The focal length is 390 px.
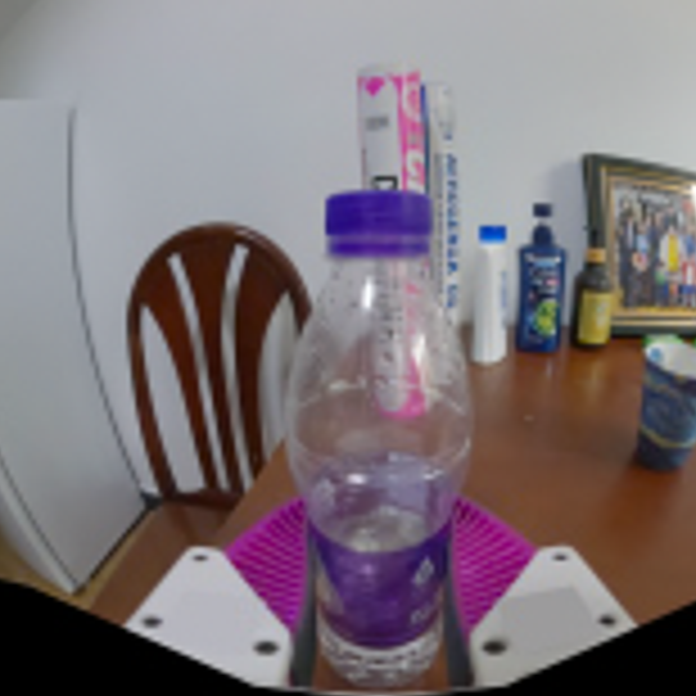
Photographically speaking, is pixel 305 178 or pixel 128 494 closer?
pixel 305 178

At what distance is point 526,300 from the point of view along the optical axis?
1.854 feet

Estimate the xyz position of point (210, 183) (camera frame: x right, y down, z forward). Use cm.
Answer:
(-31.2, -36.1, 78.3)

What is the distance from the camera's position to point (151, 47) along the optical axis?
2.233 ft

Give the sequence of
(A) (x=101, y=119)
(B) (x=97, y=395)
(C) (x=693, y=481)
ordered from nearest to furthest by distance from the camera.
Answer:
(C) (x=693, y=481), (A) (x=101, y=119), (B) (x=97, y=395)

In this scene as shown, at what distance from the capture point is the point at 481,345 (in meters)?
0.560

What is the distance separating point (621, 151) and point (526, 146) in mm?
212

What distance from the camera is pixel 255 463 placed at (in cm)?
81.0

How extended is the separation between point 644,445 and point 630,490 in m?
0.054

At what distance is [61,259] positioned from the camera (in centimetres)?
89.5

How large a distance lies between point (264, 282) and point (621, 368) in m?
0.614

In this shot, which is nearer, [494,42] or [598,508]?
[598,508]

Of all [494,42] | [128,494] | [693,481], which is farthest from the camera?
[128,494]

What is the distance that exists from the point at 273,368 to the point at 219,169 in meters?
0.455

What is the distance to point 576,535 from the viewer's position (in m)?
0.237

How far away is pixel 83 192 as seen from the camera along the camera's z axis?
2.831 ft

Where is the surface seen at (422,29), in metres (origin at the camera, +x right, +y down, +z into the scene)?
(0.131, -0.631, 0.578)

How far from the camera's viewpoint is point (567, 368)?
521mm

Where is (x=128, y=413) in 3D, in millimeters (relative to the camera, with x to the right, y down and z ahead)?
(-685, 203, 1079)

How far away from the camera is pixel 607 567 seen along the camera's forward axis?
19.9cm

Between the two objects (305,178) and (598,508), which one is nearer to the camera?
(598,508)

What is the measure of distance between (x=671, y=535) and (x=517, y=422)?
0.222 m

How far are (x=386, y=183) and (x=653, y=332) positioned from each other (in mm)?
607
